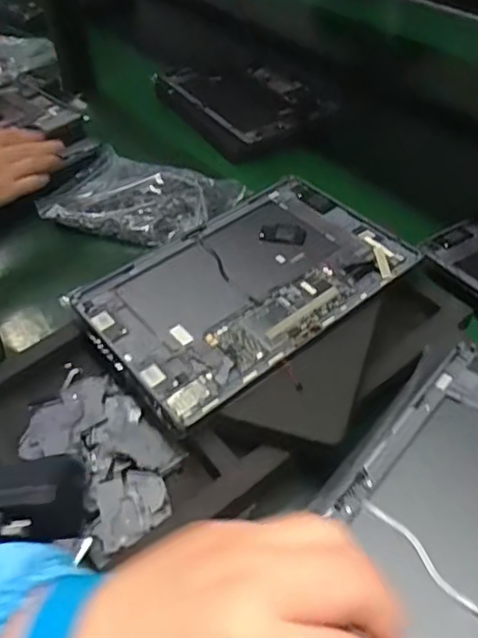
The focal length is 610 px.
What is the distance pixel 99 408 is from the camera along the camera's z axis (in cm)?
47.5

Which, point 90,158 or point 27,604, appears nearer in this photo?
point 27,604

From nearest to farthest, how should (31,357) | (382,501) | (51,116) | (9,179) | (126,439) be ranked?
(382,501), (126,439), (31,357), (9,179), (51,116)

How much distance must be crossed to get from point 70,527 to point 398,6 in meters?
1.14

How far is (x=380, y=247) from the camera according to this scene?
0.53 metres

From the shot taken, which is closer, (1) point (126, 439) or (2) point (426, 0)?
(1) point (126, 439)

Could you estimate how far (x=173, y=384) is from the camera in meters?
0.44

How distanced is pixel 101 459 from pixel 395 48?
1.07 m

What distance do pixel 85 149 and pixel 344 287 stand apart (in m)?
0.38

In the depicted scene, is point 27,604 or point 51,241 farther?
point 51,241

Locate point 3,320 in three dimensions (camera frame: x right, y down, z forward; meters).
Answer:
(-0.257, 0.001, 0.664)

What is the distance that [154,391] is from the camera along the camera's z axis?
434 millimetres

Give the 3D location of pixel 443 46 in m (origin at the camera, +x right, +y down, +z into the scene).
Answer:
(0.375, -0.500, 1.089)

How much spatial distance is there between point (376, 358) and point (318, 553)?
27.9 centimetres

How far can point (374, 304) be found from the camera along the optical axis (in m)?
0.48

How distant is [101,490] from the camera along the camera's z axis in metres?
0.43

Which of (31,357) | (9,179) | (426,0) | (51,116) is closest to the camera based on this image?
(31,357)

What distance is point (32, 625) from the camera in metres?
0.21

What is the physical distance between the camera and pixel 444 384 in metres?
0.37

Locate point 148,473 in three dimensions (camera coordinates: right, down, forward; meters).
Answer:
(-0.064, 0.109, 0.435)

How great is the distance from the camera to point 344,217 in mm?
553

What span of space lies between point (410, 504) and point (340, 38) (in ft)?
3.55

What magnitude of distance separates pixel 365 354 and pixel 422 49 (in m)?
0.94
